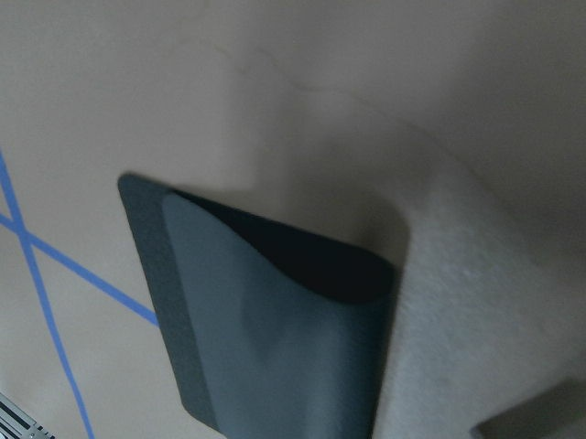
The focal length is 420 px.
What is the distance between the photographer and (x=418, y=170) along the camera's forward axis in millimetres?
97

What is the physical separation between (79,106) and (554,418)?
0.18 meters

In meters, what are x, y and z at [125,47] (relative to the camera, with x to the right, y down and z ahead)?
(-0.048, -0.049, 0.122)

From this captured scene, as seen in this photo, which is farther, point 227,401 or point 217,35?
point 227,401

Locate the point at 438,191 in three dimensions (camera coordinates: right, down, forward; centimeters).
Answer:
(3.3, -0.6, 9.7)

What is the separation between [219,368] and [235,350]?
2.6cm

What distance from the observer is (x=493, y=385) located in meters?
0.12

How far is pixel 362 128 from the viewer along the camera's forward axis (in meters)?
0.10

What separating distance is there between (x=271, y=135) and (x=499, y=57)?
5.7 cm

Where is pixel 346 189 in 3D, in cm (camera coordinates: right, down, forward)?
(1.4, -0.7, 11.0)

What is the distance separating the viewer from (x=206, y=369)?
19.7 cm

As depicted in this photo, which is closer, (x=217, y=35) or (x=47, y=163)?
(x=217, y=35)

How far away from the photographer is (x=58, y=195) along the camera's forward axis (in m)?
0.19

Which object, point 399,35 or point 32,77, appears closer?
point 399,35

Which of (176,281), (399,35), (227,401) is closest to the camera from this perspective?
(399,35)

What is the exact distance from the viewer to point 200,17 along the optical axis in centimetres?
10.5

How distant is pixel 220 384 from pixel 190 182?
0.343ft

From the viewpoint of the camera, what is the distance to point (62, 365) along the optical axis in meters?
0.32

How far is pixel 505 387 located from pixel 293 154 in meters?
0.09

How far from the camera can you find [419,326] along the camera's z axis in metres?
0.12

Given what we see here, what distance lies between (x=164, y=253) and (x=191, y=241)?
24mm

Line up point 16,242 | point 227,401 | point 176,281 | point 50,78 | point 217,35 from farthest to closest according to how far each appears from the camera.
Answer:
point 16,242 → point 227,401 → point 176,281 → point 50,78 → point 217,35

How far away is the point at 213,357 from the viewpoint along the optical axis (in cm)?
18.4
